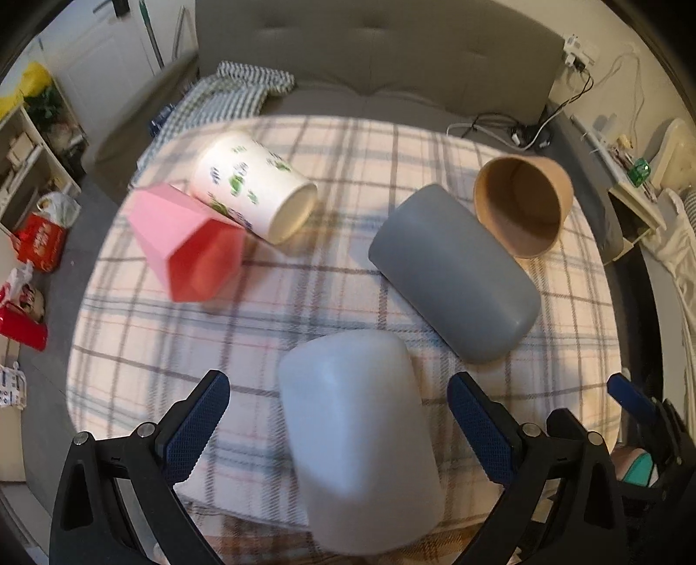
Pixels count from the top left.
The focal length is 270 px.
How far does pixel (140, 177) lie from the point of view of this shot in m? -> 0.232 metres
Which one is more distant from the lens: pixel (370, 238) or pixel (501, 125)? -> pixel (501, 125)
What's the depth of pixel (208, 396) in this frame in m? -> 0.085 metres
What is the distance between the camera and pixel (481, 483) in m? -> 0.138 metres
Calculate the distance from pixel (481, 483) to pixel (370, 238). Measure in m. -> 0.209 metres
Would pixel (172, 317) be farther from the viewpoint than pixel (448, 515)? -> yep
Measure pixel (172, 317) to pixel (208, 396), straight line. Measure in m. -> 0.123 metres
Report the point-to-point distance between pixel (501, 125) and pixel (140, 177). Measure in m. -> 0.940 metres
